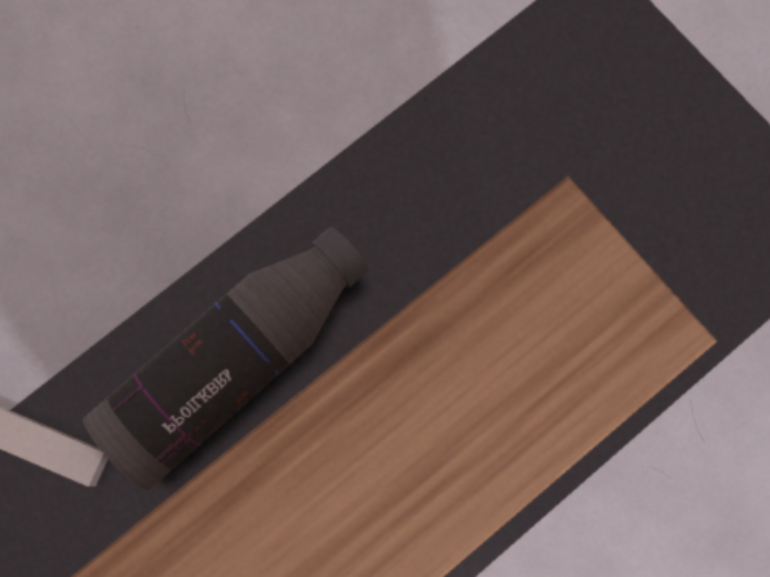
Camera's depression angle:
78°
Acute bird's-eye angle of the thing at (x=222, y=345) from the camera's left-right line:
43°
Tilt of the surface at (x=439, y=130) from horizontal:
0°
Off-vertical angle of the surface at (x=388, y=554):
90°
